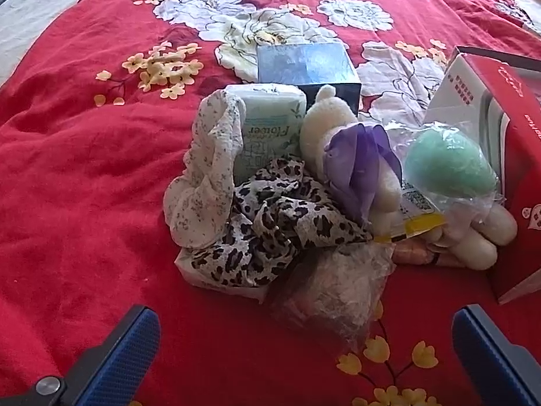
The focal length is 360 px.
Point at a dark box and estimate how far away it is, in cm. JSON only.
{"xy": [306, 66], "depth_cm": 25.9}
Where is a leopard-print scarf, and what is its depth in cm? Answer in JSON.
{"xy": [271, 229], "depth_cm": 17.9}
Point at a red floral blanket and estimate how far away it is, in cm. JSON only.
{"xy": [38, 205], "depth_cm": 21.8}
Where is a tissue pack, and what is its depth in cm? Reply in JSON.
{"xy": [268, 135], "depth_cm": 23.0}
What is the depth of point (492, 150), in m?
0.227
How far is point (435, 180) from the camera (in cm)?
20.8
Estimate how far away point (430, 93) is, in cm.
34.8
